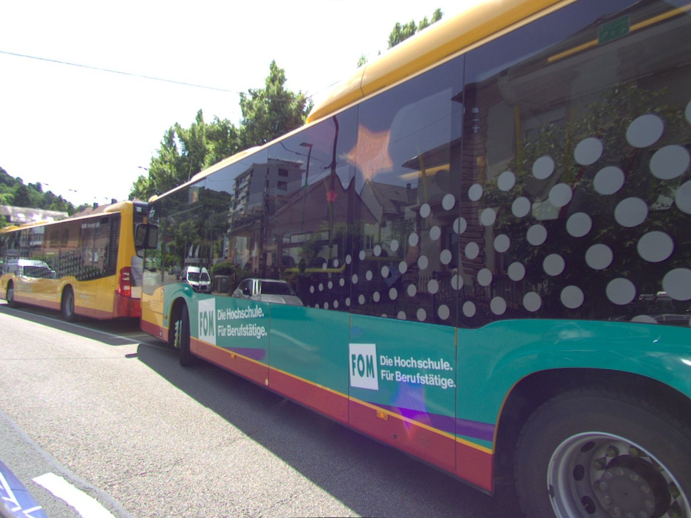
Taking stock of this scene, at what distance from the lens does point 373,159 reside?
4476 millimetres

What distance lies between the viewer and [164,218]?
24.4 feet

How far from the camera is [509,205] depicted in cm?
235

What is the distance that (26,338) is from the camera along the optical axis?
25.0 feet

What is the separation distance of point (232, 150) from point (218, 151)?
1116mm

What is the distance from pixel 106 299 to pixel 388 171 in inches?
308

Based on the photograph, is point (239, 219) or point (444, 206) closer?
point (444, 206)

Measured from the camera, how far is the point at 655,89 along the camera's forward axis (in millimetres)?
1803

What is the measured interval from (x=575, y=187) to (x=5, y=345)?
8429mm

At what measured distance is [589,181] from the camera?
200 cm

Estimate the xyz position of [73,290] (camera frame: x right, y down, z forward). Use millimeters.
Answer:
(-7186, 816, 11253)

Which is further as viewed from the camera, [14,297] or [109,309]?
[14,297]

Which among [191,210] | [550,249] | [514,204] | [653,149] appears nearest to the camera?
[653,149]

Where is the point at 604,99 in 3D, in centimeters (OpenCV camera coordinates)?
(117, -70, 196)

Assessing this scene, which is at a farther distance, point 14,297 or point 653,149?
point 14,297

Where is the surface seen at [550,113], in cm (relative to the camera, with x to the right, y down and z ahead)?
(99, -69, 210)

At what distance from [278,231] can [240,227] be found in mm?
1091

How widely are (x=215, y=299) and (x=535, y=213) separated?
4191 millimetres

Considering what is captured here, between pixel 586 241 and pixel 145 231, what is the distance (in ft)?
26.9

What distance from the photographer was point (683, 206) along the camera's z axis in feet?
5.67

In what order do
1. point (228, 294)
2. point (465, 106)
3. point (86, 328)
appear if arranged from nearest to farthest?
1. point (465, 106)
2. point (228, 294)
3. point (86, 328)

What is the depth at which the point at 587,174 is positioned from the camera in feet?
6.45

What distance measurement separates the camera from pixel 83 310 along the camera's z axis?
451 inches
